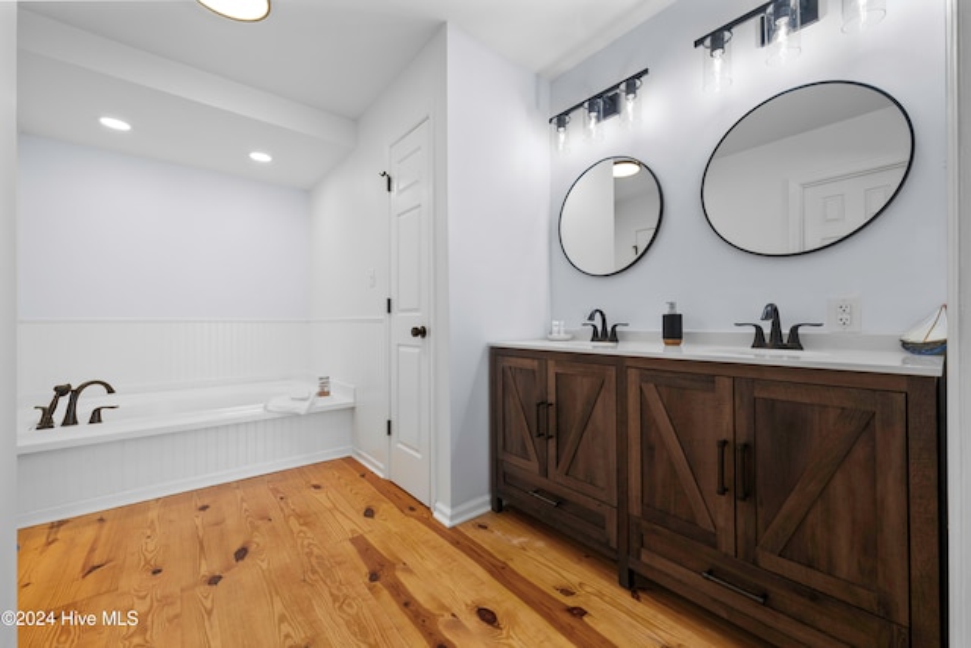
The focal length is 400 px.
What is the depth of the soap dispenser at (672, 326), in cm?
169.6
